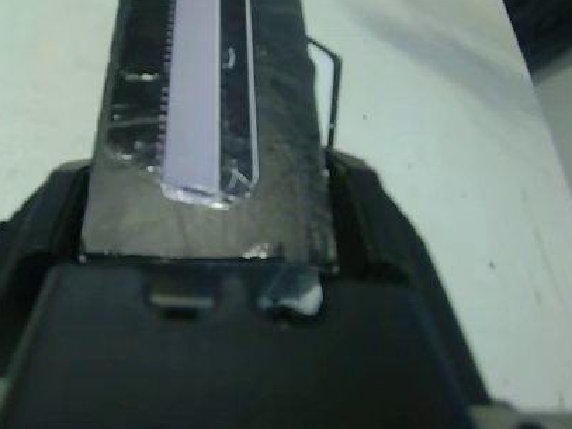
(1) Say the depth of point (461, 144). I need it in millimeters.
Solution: 275
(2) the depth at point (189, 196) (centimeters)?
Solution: 8.7
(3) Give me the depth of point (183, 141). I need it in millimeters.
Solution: 93
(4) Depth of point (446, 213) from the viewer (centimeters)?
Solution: 22.5
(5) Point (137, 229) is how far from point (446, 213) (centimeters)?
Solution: 18.0
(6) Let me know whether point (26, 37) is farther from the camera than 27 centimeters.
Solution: no
